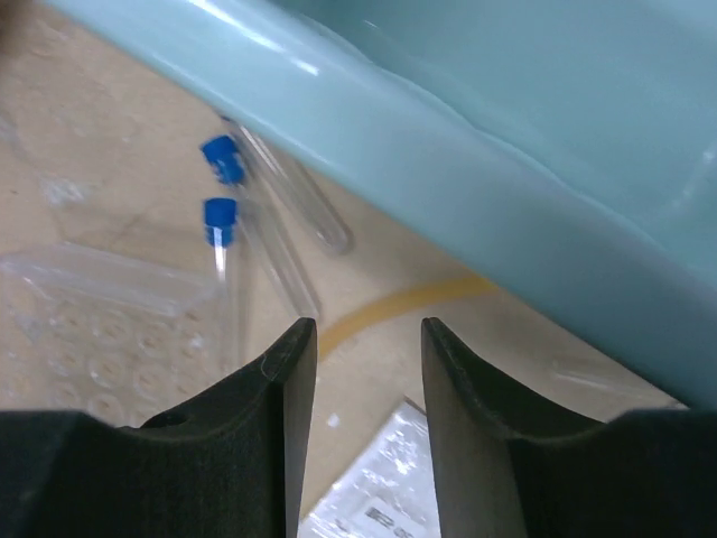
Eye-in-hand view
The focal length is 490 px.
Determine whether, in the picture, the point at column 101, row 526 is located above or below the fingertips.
below
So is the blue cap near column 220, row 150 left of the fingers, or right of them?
left
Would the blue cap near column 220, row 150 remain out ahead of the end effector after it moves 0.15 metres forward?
no
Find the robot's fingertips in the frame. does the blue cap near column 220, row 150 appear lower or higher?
higher
